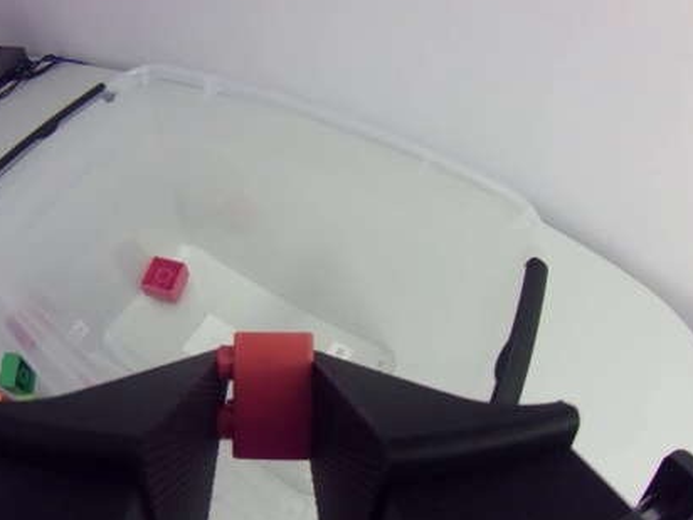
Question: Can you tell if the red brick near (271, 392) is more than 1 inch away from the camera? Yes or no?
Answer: yes

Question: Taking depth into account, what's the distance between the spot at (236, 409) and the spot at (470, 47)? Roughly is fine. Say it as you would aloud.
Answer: sixteen inches

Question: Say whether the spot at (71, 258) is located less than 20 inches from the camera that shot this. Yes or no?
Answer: yes

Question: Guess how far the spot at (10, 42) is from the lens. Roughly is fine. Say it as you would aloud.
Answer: twenty-three inches

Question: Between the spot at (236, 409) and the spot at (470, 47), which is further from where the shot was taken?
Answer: the spot at (470, 47)

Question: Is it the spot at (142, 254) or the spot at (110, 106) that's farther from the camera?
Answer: the spot at (142, 254)

